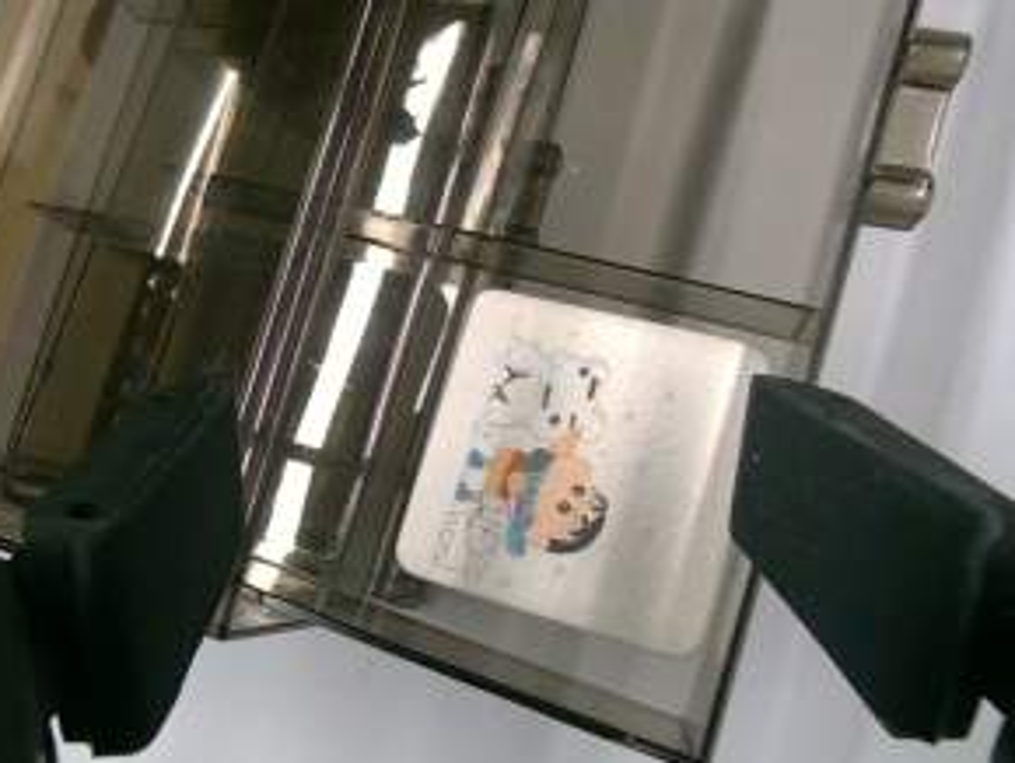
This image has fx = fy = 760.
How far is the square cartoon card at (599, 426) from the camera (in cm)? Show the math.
Real size ≈ 5.7 cm
Opposite edges: (543, 613), (633, 319)
Apparent size = √((633 − 543)² + (613 − 319)²) = 307 px
Distance from the camera = focal length × real size / apparent size = 760 × 5.7 / 307 = 14.1 cm
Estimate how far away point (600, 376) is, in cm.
14.1
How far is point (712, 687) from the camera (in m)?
0.117
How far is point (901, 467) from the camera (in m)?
0.072
